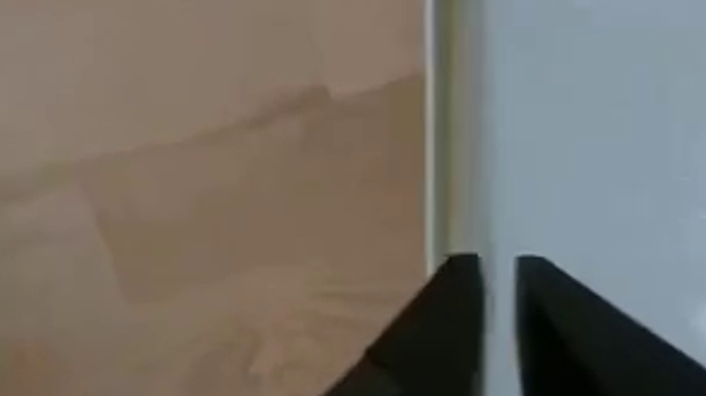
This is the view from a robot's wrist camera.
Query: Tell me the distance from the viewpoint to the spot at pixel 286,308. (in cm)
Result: 27.7
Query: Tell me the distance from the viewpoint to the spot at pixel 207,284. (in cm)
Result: 28.0
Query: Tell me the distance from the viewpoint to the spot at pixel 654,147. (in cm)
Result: 23.0
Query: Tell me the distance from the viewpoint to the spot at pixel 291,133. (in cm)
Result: 26.4
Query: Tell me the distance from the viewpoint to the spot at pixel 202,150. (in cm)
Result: 27.0
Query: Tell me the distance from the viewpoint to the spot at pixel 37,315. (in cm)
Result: 29.3
